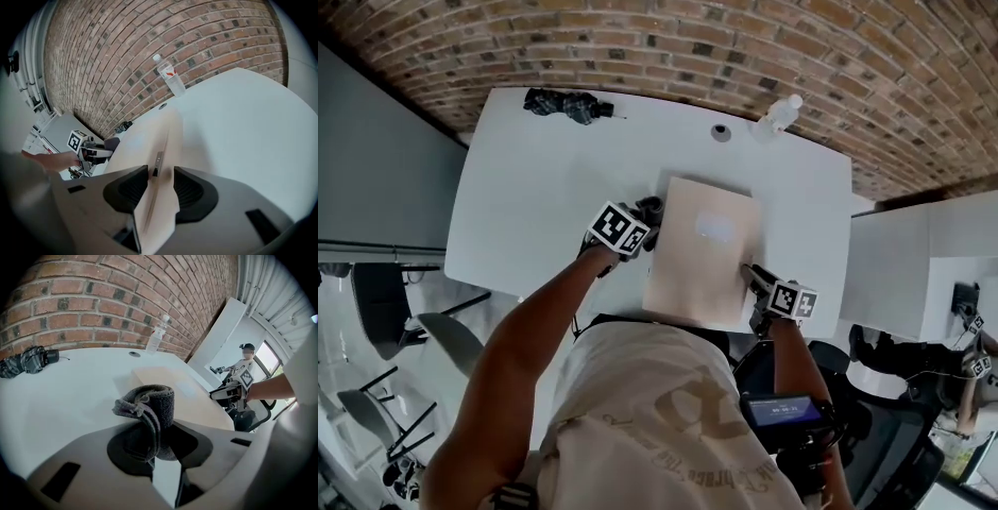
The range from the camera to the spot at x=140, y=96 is 49.6 cm.
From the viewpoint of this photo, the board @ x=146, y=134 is 16.3 cm away.
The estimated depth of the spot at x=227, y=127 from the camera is 12.8 cm.
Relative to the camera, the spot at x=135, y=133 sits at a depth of 19.9 cm.
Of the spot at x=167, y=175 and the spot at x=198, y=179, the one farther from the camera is the spot at x=167, y=175.
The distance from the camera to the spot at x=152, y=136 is 15.0 cm.
